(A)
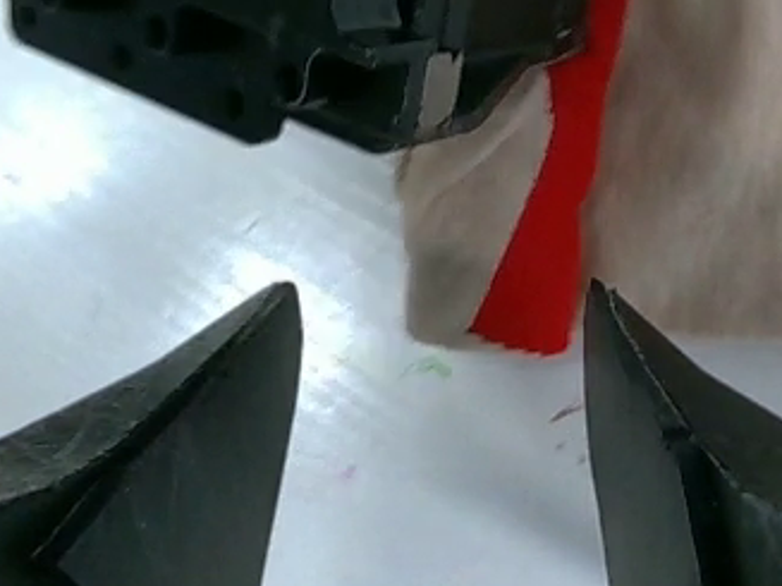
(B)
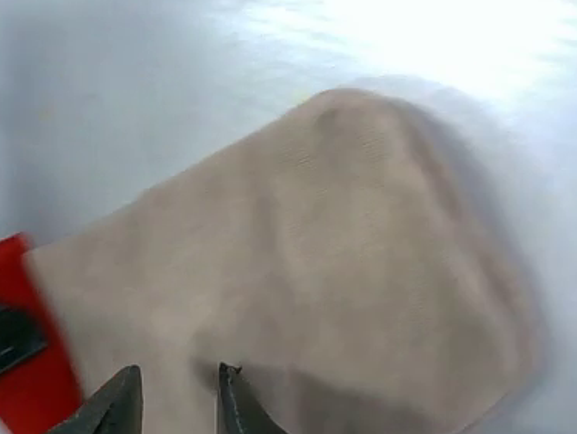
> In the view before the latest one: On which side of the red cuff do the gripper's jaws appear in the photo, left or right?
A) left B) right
A
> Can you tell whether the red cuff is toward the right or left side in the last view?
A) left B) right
A
